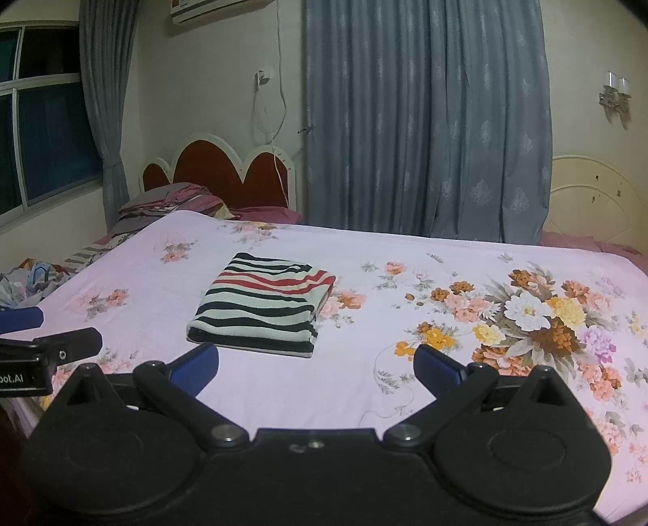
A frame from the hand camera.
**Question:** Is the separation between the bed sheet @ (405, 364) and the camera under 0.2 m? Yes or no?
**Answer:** No

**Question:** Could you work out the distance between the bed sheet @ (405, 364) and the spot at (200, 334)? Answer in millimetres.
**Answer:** 334

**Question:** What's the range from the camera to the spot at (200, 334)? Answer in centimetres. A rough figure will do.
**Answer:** 47

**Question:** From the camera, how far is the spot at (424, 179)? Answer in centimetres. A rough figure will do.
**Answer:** 168

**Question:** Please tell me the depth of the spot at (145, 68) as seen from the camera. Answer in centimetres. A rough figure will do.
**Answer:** 181

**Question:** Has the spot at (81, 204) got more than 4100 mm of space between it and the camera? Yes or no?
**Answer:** No

